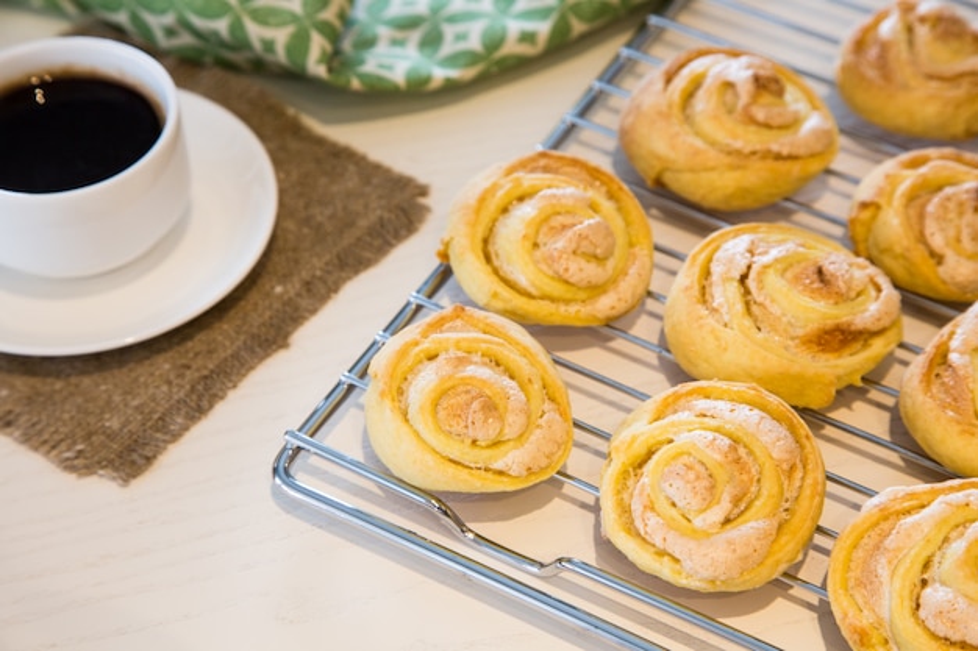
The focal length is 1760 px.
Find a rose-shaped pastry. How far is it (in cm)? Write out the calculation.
Pixel: (780, 311)
Edges: (667, 298), (902, 327)
Apparent size = √((902 - 667)² + (327 - 298)²) = 237 px
Real size ≈ 8.3 cm
Depth = focal length × real size / apparent size = 1760 × 8.3 / 237 = 61.6 cm
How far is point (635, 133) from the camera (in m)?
0.680
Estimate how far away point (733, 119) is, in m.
0.669
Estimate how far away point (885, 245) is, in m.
0.656
